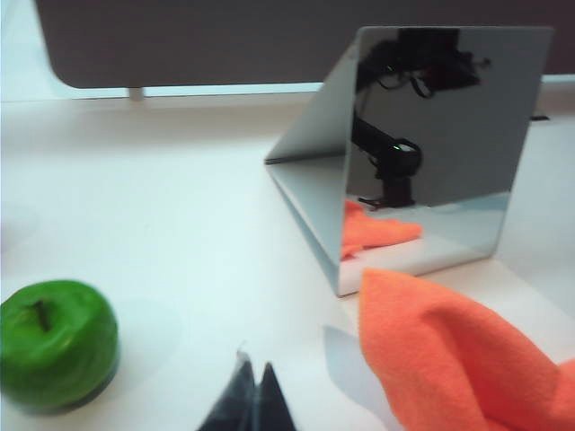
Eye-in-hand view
| claw tip to the green apple at (56, 343) distance | 212 mm. |
| the cloth at (449, 349) distance along gripper axis | 116 mm. |
| side offset the cloth at (449, 349) | Right by 103 mm. |
